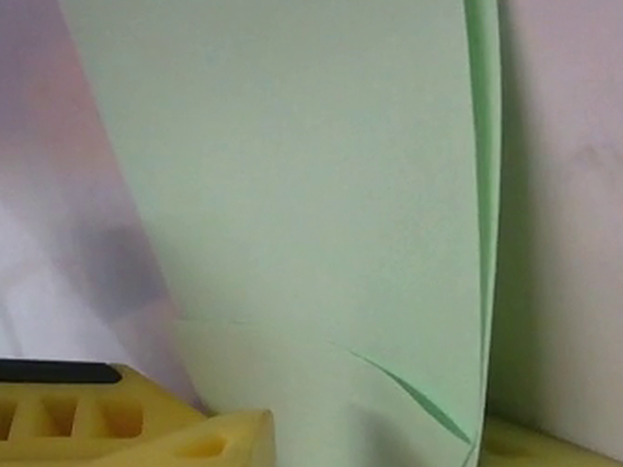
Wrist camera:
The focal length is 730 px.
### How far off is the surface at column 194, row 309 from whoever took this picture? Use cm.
~14.9 centimetres

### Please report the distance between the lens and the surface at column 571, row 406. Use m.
~0.076 metres

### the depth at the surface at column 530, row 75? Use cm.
~6.4 centimetres

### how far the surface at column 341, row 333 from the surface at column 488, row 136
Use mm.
~45 millimetres

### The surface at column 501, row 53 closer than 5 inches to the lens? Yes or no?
yes

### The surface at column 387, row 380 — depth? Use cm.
~10.0 centimetres

